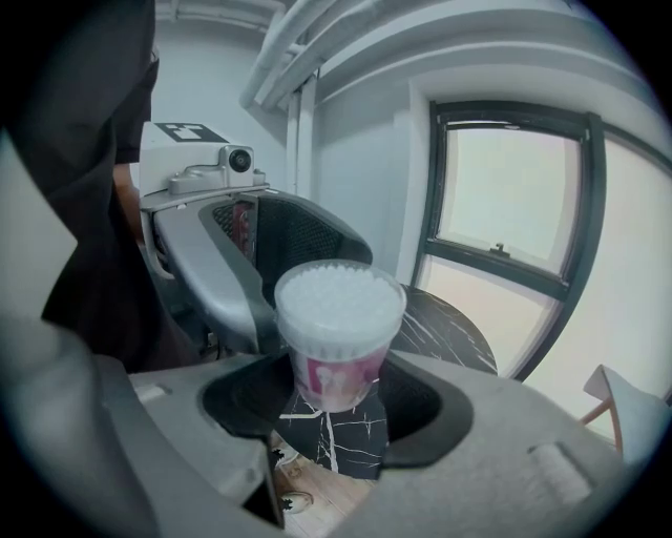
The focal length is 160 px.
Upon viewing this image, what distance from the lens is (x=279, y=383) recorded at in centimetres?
7.2

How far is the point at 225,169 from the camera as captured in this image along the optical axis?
94 millimetres

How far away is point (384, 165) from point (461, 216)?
551 millimetres

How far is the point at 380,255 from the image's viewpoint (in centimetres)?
88.4

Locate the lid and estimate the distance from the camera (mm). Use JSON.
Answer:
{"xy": [339, 292], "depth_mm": 68}

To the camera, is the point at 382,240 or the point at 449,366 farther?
the point at 382,240

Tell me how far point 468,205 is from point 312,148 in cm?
109.1

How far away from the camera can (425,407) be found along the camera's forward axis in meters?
0.048

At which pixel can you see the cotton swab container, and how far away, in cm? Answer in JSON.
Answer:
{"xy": [339, 346], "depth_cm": 5.3}

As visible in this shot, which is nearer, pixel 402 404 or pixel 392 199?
pixel 402 404

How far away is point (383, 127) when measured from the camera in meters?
0.657

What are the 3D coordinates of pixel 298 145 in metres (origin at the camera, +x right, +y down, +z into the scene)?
(-0.255, -0.810, 0.872)

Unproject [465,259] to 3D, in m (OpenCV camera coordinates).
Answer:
(0.740, -0.059, 0.774)

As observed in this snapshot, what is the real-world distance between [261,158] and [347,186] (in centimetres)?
85.4

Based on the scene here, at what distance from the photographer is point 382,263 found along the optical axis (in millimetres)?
884

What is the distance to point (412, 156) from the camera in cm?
61.4

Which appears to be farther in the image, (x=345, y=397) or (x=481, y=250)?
(x=481, y=250)

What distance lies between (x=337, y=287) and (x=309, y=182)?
3.630 ft

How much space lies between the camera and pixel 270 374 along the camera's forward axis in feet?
0.211
